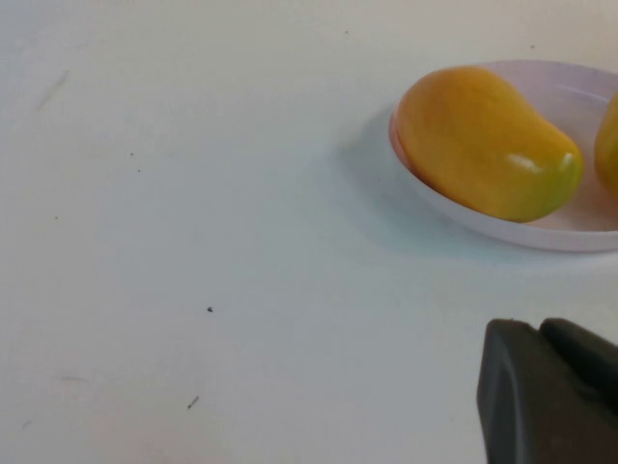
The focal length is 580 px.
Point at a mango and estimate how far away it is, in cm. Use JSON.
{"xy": [475, 140], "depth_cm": 28.6}
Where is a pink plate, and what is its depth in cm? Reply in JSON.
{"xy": [572, 94], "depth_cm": 40.4}
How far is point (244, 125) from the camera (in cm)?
40.8
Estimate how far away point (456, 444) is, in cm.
22.7
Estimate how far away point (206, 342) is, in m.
0.272
